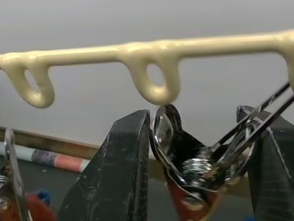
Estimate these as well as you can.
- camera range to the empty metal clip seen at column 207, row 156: 9cm.
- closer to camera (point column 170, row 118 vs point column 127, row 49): Point column 127, row 49.
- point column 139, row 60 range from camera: 7cm.
